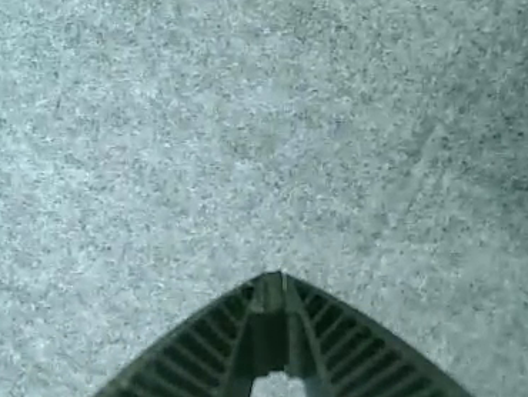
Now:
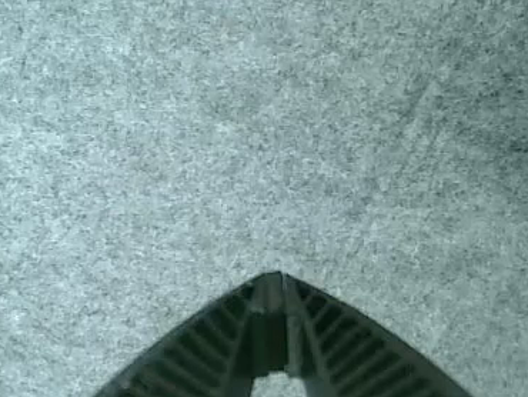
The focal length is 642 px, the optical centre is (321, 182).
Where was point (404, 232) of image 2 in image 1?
[412, 265]
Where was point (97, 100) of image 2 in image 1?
[125, 139]
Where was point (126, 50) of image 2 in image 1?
[153, 94]
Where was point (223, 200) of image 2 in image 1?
[240, 234]
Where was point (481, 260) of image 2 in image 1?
[486, 294]
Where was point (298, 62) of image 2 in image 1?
[313, 105]
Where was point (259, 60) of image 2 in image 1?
[275, 103]
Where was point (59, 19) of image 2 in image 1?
[92, 65]
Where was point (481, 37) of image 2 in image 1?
[484, 83]
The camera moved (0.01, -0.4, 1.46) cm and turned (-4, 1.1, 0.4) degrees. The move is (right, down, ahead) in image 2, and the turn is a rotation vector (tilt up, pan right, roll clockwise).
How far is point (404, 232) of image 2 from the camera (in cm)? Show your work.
In image 1: (412, 265)
Lens distortion: small
Corrected for the turn = (412, 265) rotated by (4, -1.1, -0.4) degrees = (399, 219)
Parallax in y = 219 - 232 = -13 px
Pixels from centre = 219 - 182 = 37 px
Depth = (focal length · move down - pixels from centre · move ahead) / parallax = (642 · (-0.4) - 37 · 1.46) / (-13) = (-256.8 - 54.02) / (-13) = -310.82 / (-13) = 23.9 cm
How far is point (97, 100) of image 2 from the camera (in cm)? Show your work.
In image 1: (125, 139)
Lens distortion: small
Corrected for the turn = (125, 139) rotated by (4, -1.1, -0.4) degrees = (110, 95)
Parallax in x = 110 - 97 = 13 px
Pixels from centre = 110 - 321 = -211 px
Depth = (focal length · move right - pixels from centre · move ahead) / parallax = (642 · 0.01 - (-211) · 1.46) / 13 = (6.42 - (-308.06)) / 13 = 314.48 / 13 = 24.2 cm
